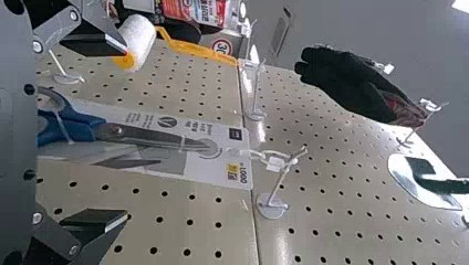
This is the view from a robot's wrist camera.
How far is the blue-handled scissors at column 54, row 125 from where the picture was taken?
16.9 cm or so.
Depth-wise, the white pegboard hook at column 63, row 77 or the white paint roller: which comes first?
Closer: the white paint roller
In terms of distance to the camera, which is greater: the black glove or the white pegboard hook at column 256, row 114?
The white pegboard hook is further.
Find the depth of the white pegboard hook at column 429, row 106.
It's 40.5 cm away.
